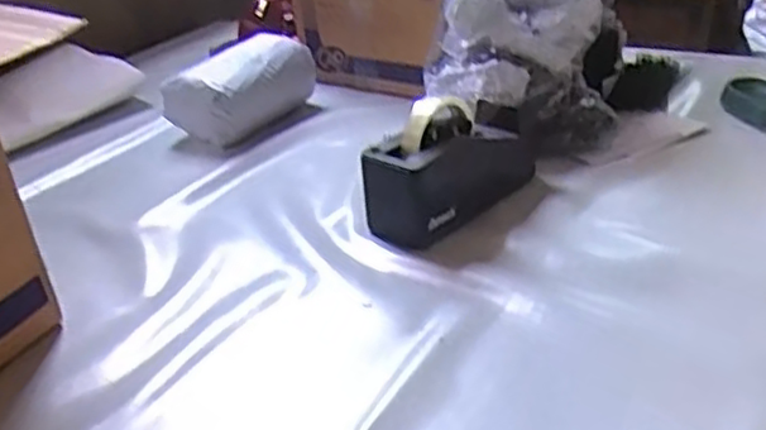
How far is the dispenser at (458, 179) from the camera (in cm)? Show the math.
Opposite edges: (361, 174), (534, 174)
True size ≈ 18.0 cm
Size in the image = 534 − 361 = 173 px
Focal length ≈ 820 px
Depth = focal length × true size ÷ size in the image = 820 × 18.0 ÷ 173 = 85.3 cm
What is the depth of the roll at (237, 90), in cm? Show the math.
Opposite edges: (168, 120), (309, 49)
True size ≈ 21.9 cm
Size in the image = √((309 − 168)² + (120 − 49)²) = 158 px
Depth = focal length × true size ÷ size in the image = 820 × 21.9 ÷ 158 = 113.7 cm
